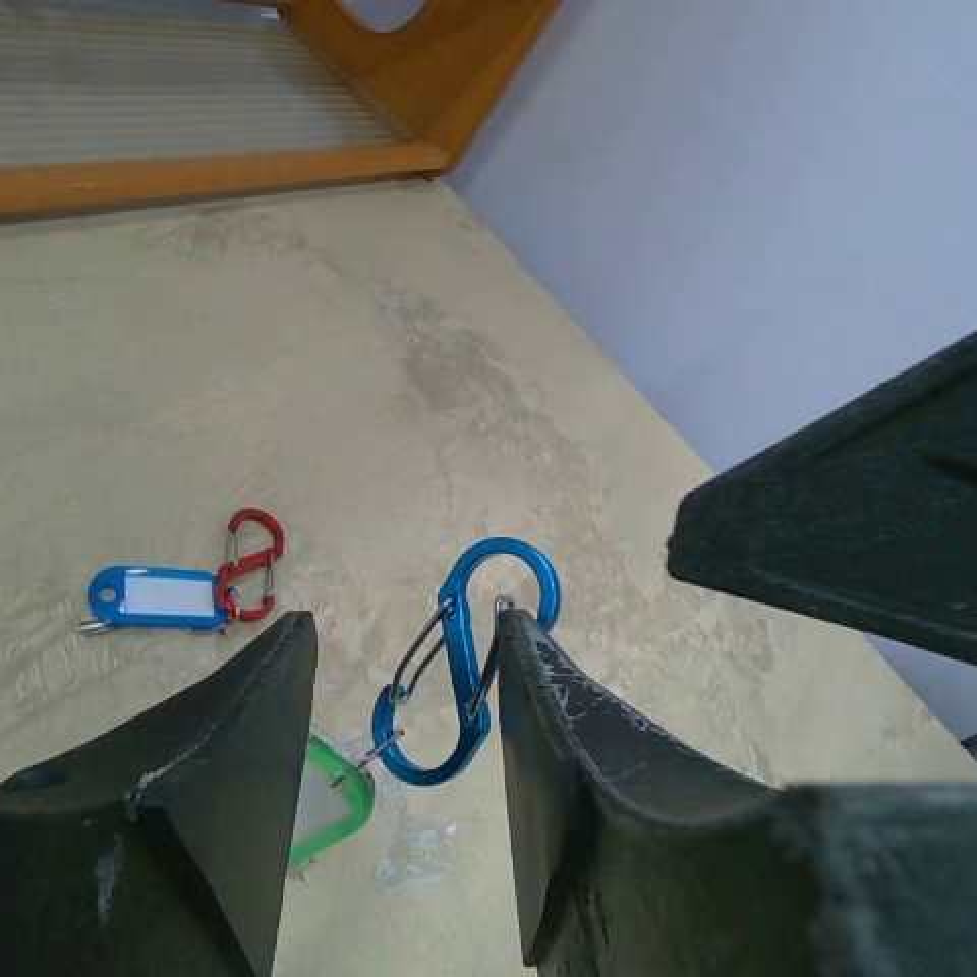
If the green-headed key at [320, 798] were picked up and set down at the blue label tag at [165, 595], it would have traveled across the image to the left.
In order to be centred horizontally, the red carabiner at [255, 564] would have to be shifted to the right.
The vertical direction in the picture that takes the green-headed key at [320, 798] to the red carabiner at [255, 564] is up.
